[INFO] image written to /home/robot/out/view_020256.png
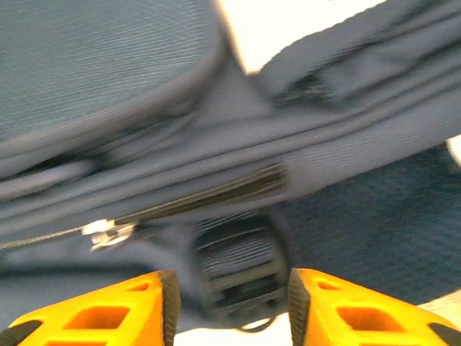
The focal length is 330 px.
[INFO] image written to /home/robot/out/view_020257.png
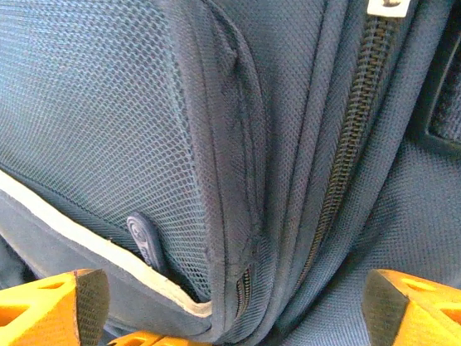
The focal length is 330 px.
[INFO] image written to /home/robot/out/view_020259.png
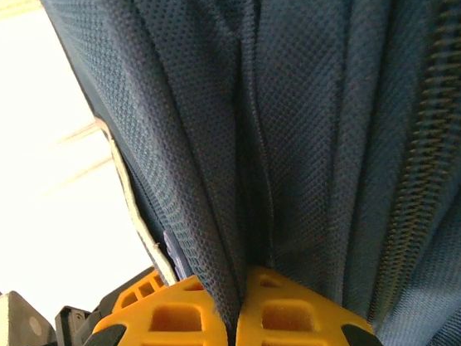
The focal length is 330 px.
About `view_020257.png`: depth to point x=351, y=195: 10.0 cm
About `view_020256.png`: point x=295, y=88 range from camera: 10.1 cm
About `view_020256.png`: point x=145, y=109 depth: 9.5 cm
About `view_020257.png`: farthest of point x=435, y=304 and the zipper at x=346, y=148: The zipper at x=346, y=148
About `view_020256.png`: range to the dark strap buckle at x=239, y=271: 11.9 cm
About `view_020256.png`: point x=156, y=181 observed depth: 10.2 cm
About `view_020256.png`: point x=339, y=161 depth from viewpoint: 10.6 cm
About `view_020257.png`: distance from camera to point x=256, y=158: 9.6 cm
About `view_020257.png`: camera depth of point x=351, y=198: 10.0 cm
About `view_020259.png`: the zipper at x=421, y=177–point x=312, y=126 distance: 2.7 cm
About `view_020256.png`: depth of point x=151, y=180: 10.2 cm
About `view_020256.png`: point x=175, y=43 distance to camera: 10.0 cm
